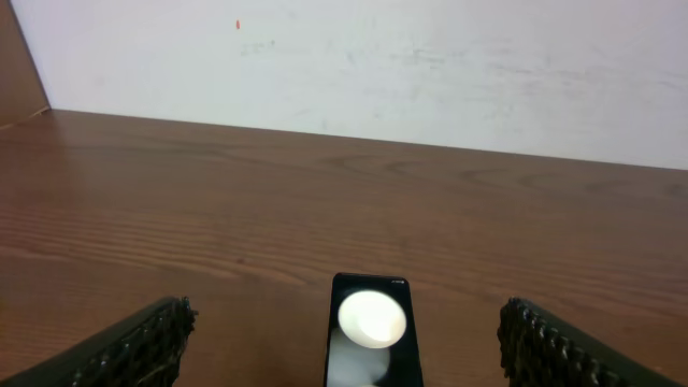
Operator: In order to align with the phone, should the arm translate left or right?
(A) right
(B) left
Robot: A
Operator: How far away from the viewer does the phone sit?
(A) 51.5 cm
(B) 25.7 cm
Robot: B
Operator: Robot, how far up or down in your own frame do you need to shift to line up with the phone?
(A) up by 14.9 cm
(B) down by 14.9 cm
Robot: B
